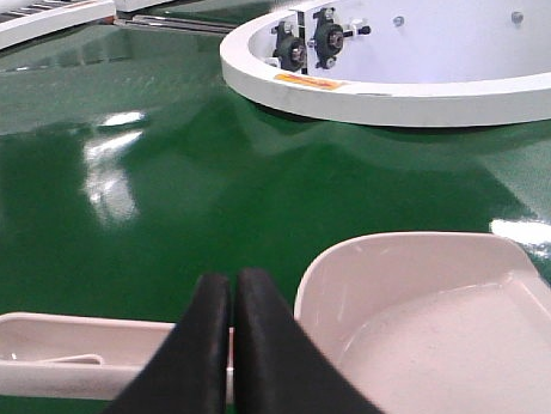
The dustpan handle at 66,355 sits 23 cm from the camera.
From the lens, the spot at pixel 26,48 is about 107 cm away.
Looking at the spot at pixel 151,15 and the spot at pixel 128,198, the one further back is the spot at pixel 151,15.
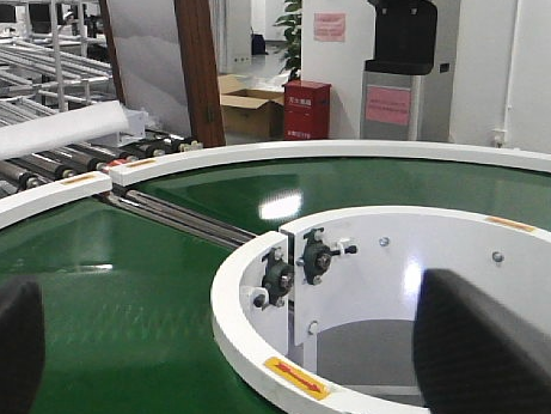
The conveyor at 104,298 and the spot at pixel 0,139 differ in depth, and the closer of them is the conveyor at 104,298.
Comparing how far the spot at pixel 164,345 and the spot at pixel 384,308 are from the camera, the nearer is the spot at pixel 164,345.
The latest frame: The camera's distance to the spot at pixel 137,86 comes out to 211 cm.
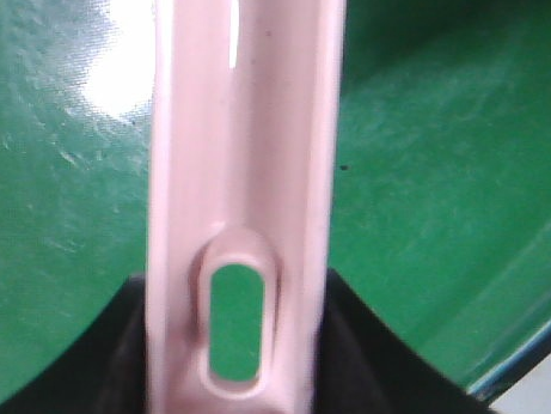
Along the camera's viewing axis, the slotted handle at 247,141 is 12 cm out.
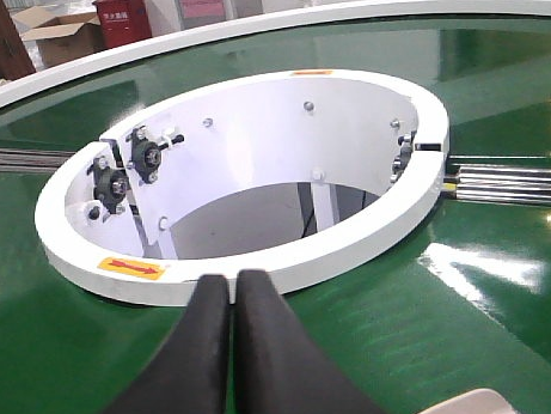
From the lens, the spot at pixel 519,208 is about 69 cm away.
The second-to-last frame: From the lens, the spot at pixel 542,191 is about 21 cm away.
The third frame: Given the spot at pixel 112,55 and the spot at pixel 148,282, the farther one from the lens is the spot at pixel 112,55.
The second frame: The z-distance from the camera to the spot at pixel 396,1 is 339 cm.
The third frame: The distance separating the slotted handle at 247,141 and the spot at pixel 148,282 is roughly 3 cm.
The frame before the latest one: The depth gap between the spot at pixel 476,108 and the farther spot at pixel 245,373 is 4 cm.
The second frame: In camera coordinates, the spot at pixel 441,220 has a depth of 112 cm.
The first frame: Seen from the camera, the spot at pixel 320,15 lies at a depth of 100 cm.
